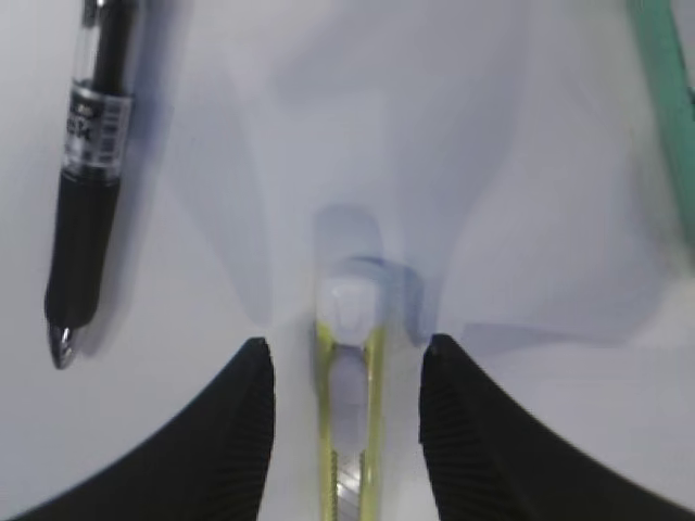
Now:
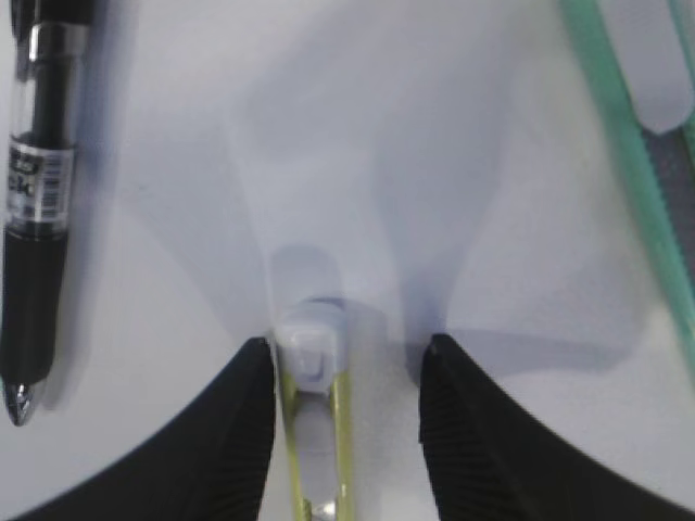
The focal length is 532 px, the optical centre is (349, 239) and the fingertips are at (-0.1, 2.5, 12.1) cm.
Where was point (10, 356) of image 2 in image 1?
[56, 298]
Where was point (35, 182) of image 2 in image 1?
[94, 128]
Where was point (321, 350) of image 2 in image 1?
[360, 304]
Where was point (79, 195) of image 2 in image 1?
[133, 147]
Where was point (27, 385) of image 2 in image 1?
[71, 330]
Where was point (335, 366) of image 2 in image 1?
[372, 320]
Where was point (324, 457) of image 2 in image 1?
[355, 411]
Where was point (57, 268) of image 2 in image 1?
[108, 214]
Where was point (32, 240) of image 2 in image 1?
[86, 184]
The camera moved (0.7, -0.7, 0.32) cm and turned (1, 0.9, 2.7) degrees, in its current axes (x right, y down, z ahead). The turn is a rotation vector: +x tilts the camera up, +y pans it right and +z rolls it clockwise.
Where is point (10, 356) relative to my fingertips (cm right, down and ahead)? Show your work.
In image 1: (56, 298)
Lens distortion: small
With the camera's turn undone = (56, 298) rotated by (-1, -0.9, -2.7) degrees = (48, 322)
Parallax in x = 48 - 10 = 38 px
Pixels from centre = 48 - 349 = -301 px
Depth = (focal length × move right - pixels from centre × move ahead) / parallax = (532 × 0.7 - (-301) × 0.32) / 38 = (372.4 - (-96.32)) / 38 = 468.72 / 38 = 12.3 cm
Right of the camera = (x - centre x) × depth / focal length = (10 - 349) × 12.3 / 532 = -7.8 cm
Down from the camera = (y - centre y) × depth / focal length = (356 - 239) × 12.3 / 532 = 2.7 cm
Offset = (right, down, depth) - fingertips = (-7.8, 2.7, 12.3) - (-0.1, 2.5, 12.1) = (-7.7, 0.2, 0.2) cm
If I closed now, would that point be between the fingertips? no
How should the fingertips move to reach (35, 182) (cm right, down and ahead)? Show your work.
In image 1: (94, 128)
Lens distortion: small
With the camera's turn undone = (94, 128) rotated by (-1, -0.9, -2.7) degrees = (80, 149)
Parallax in x = 80 - 35 = 45 px
Pixels from centre = 80 - 349 = -269 px
Depth = (focal length × move right - pixels from centre × move ahead) / parallax = (532 × 0.7 - (-269) × 0.32) / 45 = (372.4 - (-86.08)) / 45 = 458.48 / 45 = 10.2 cm
Right of the camera = (x - centre x) × depth / focal length = (35 - 349) × 10.2 / 532 = -6.0 cm
Down from the camera = (y - centre y) × depth / focal length = (182 - 239) × 10.2 / 532 = -1.1 cm
Offset = (right, down, depth) - fingertips = (-6.0, -1.1, 10.2) - (-0.1, 2.5, 12.1) = (-5.9, -3.6, -1.9) cm
If I closed now, would that point be between the fingertips? no
